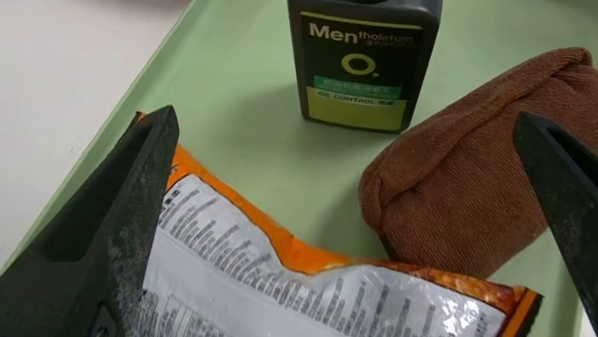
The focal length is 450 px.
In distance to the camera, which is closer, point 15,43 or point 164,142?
point 164,142

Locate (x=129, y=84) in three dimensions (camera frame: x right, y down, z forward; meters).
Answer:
(-0.109, -0.055, 0.292)

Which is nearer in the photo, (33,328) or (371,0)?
(33,328)

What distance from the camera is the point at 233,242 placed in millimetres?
184

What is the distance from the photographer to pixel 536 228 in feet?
0.61

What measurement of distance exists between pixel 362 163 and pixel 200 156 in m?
0.09

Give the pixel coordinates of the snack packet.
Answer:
[311, 312]

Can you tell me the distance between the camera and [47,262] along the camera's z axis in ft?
0.25

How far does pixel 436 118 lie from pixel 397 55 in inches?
1.34

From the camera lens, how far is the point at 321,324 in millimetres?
166

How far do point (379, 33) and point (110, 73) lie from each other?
0.20 metres

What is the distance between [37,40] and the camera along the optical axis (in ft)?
1.03

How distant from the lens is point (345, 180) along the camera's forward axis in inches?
9.87

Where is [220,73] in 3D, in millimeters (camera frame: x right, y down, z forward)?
(-50, -61, 288)

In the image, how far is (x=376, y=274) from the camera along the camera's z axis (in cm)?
17.6

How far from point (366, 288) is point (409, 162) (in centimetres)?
5.4

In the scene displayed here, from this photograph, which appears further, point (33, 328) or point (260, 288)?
point (260, 288)

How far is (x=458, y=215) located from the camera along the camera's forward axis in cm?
17.8
